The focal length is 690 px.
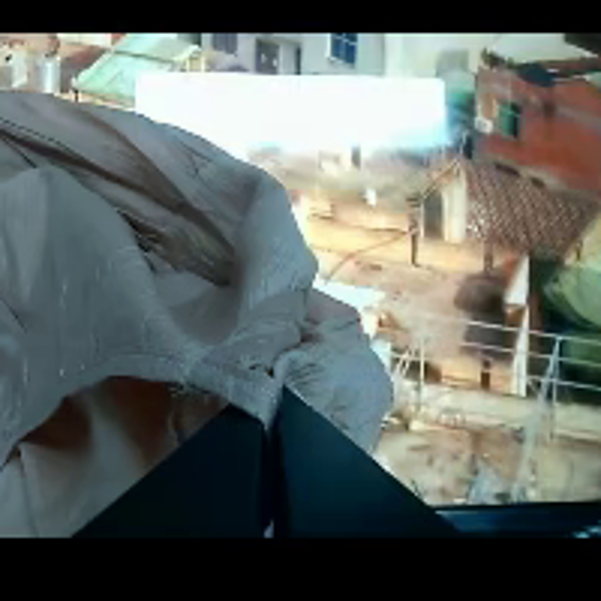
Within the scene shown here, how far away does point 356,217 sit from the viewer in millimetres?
471

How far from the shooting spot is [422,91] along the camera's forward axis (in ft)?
1.619

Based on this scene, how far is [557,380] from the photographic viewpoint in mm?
485

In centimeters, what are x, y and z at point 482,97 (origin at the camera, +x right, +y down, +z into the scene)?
(12.7, -14.2, 49.5)

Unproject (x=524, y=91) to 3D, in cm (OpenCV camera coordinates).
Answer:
(15.6, -14.6, 49.8)

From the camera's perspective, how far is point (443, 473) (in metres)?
0.482

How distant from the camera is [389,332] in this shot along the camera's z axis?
18.52 inches

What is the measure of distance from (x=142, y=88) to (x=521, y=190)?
10.53 inches

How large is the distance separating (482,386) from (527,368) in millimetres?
34

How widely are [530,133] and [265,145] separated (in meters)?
0.183

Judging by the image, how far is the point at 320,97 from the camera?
19.17 inches

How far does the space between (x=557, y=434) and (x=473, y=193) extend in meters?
0.177

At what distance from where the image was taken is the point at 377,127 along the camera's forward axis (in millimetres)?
485

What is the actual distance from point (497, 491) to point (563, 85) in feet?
0.948

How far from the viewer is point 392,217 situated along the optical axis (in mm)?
474

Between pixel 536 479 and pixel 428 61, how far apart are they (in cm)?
30.4

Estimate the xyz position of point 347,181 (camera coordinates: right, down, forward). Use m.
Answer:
(0.031, -0.081, 0.474)

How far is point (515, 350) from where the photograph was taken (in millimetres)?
481
